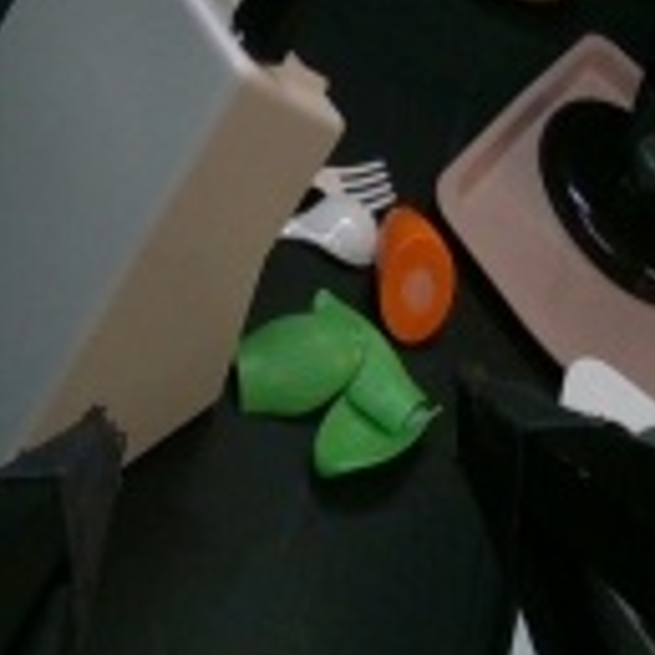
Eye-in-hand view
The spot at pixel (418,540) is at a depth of 0.363 meters.
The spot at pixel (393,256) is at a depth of 0.404 meters.
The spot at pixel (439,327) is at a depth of 0.418 meters.
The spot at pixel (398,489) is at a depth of 0.371 meters.
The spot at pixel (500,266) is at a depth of 0.449 meters.
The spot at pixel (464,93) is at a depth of 0.517 meters.
